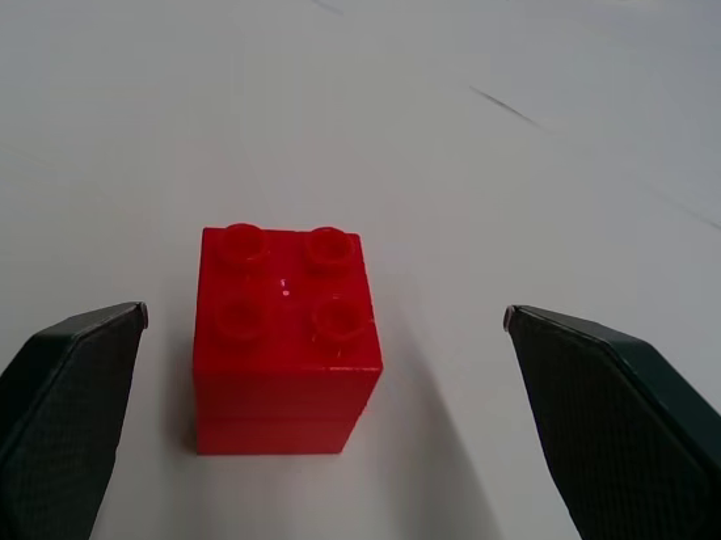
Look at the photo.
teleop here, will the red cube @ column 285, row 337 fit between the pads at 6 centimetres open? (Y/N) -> Y
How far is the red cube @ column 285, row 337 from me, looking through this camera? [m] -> 0.091 metres
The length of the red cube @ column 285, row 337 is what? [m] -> 0.048 metres
